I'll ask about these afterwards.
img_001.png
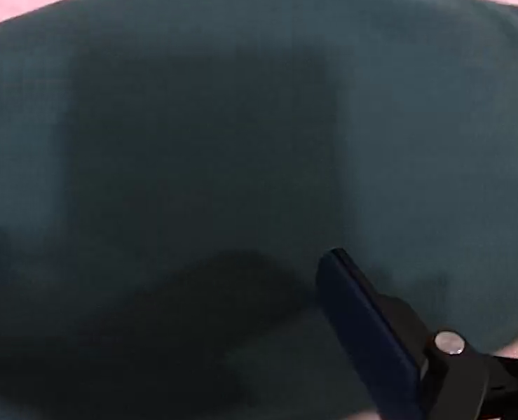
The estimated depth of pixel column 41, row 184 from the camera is 12 centimetres.
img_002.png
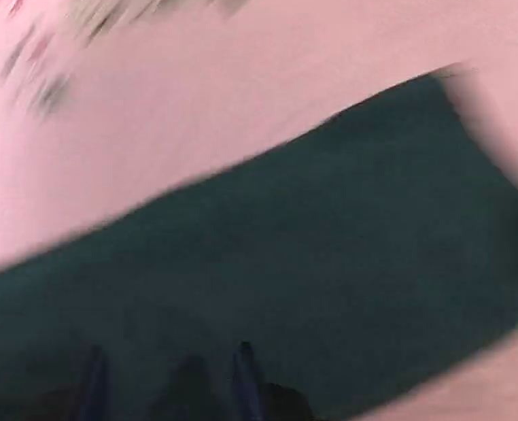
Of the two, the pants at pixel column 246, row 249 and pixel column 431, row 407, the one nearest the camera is pixel column 431, row 407.
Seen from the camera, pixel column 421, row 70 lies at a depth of 22 centimetres.
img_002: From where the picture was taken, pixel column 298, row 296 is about 17 centimetres away.
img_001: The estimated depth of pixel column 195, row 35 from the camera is 14 centimetres.
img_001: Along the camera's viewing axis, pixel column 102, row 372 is 12 centimetres out.
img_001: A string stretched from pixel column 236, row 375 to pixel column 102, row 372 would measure 4 centimetres.
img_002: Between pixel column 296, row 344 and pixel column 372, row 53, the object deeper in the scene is pixel column 372, row 53.
